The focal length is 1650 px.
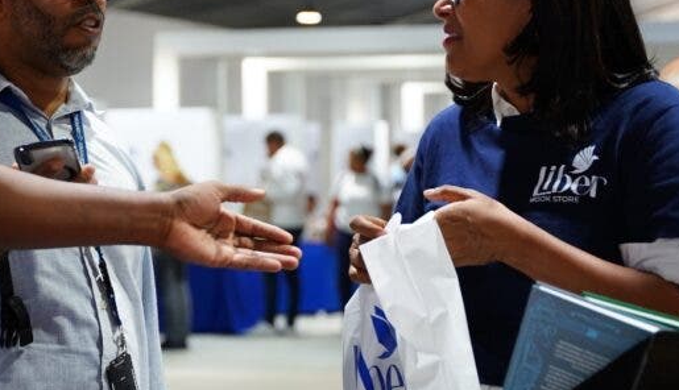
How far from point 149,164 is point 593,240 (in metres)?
10.5

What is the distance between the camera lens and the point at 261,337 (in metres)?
12.6

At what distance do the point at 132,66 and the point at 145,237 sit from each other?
1724 cm

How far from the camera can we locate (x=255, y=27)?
22070 mm

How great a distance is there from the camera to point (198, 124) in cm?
1265

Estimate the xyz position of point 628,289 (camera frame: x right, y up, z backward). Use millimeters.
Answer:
(333, -109, -1951)

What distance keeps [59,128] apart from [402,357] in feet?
2.15

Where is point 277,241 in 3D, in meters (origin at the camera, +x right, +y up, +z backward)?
(-0.07, -0.05, -1.74)

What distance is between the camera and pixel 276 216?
1278 cm

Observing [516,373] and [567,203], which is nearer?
[516,373]

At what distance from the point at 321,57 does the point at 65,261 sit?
16.1 metres

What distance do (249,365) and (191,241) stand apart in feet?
30.0

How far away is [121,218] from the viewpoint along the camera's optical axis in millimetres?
1536

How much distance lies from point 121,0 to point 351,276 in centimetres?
1605

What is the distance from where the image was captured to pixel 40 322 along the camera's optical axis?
2053 millimetres

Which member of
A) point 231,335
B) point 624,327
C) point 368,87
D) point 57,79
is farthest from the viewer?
point 368,87

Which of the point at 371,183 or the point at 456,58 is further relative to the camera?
the point at 371,183

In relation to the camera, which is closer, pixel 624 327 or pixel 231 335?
pixel 624 327

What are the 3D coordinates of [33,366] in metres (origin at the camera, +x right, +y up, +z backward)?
(-0.38, -0.21, -2.03)

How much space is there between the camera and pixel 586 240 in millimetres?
2026

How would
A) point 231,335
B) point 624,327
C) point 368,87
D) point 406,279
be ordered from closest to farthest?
1. point 624,327
2. point 406,279
3. point 231,335
4. point 368,87

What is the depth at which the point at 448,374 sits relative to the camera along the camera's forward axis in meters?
1.79

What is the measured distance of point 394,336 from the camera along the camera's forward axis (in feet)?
6.64
